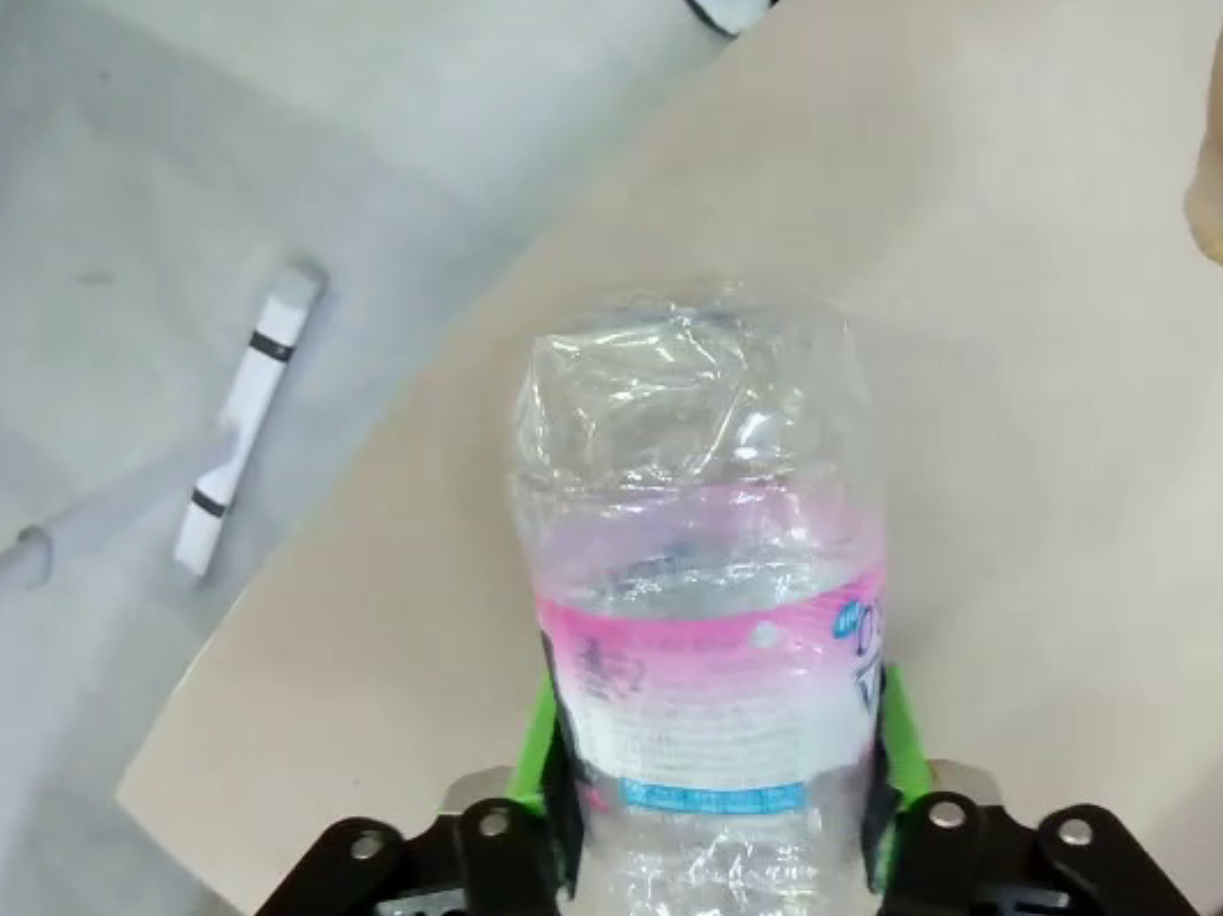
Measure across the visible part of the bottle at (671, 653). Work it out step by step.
Physical size ~ 4.9 cm
Endpoints: (549, 668), (879, 629)
Size in pixels = sqrt((879 - 549)**2 + (668 - 629)**2) = 332 px
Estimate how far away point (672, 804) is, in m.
0.12
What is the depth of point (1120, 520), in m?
0.15
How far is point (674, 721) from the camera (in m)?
0.11
